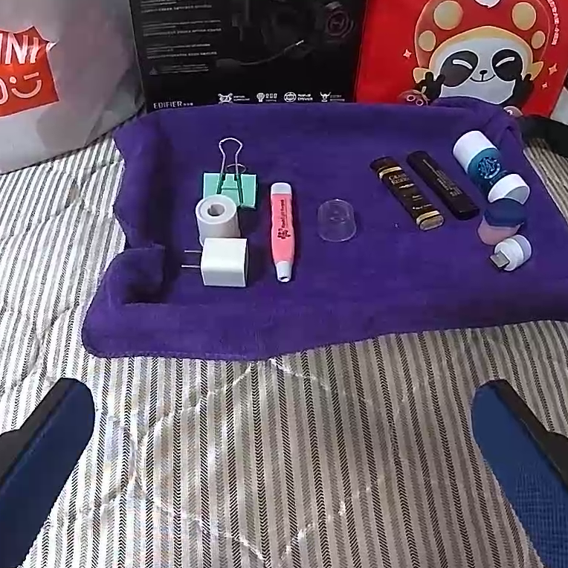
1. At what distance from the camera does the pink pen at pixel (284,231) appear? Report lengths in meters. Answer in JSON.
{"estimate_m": 0.325}
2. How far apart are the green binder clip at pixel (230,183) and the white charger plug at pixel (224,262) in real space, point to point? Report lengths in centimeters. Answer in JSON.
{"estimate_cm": 8.3}
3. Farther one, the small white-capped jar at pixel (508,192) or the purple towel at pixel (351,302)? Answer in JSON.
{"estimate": "small white-capped jar"}
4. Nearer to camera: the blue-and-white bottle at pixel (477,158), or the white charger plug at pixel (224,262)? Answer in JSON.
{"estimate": "white charger plug"}
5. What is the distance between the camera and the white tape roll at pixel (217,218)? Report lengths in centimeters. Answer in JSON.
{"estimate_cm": 30.8}
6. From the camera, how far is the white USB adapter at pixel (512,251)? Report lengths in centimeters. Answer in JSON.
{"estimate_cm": 31.1}
